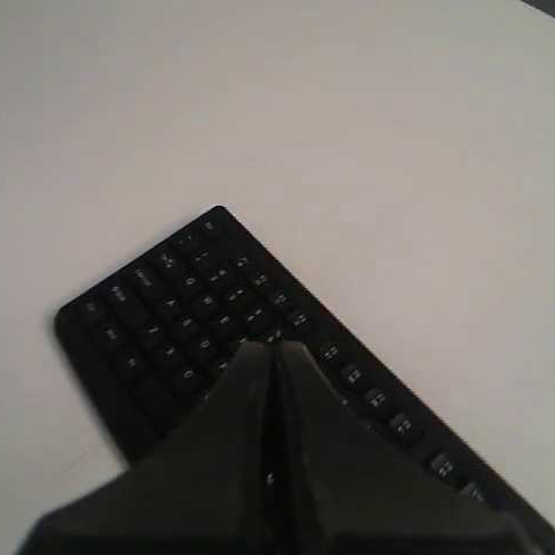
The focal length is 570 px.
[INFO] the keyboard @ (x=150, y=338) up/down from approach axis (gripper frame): down: 0.099 m
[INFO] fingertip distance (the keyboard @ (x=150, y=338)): 0.246 m
